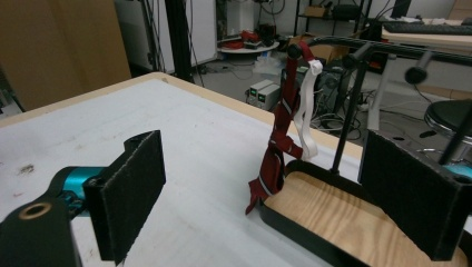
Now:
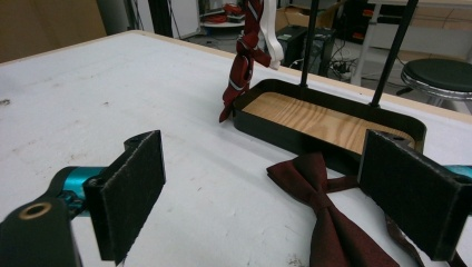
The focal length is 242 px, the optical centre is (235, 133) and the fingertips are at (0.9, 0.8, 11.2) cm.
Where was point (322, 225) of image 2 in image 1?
out of view
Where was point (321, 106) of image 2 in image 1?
[353, 195]
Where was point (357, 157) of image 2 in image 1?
out of view
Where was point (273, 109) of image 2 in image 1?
[302, 198]
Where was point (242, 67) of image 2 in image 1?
[274, 167]
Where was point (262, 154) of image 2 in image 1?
[291, 260]
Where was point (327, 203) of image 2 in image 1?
out of view
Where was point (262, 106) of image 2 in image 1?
[290, 192]
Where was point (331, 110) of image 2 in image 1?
[365, 202]
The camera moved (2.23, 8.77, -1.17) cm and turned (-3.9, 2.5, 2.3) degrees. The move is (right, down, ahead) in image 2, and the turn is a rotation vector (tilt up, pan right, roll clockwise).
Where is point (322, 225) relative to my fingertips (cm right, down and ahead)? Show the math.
Same point in image 1: out of view, so can't triangulate
Depth ≈ 17.6 cm
Right of the camera = (x - centre x) * depth / focal length = (322 - 235) * 17.6 / 242 = 6.3 cm
Down from the camera = (y - centre y) * depth / focal length = (225 - 133) * 17.6 / 242 = 6.7 cm
From the fingertips = (right, down, depth) - fingertips = (6.3, 6.7, 17.6) - (0.9, 0.8, 11.2) = (5.4, 5.9, 6.4) cm
If I closed now, would that point be between the fingertips? no
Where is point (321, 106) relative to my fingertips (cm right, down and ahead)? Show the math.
Same point in image 1: (353, 195)
Lens distortion: small
Without the rotation = (353, 195) rotated by (3.9, -2.5, -2.3) degrees = (341, 172)
Parallax in y = 172 - 106 = 66 px
Pixels from centre = 172 - 133 = 39 px
Depth = (focal length * move down - pixels from centre * move ahead) / parallax = (242 * 8.77 - 39 * (-1.17)) / 66 = (2122.34 - (-45.63)) / 66 = 2167.97 / 66 = 32.8 cm
Right of the camera = (x - centre x) * depth / focal length = (321 - 235) * 32.8 / 242 = 11.7 cm
Down from the camera = (y - centre y) * depth / focal length = (106 - 133) * 32.8 / 242 = -3.7 cm
From the fingertips = (right, down, depth) - fingertips = (11.7, -3.7, 32.8) - (0.9, 0.8, 11.2) = (10.8, -4.5, 21.6) cm
If I closed now, would that point be between the fingertips? no
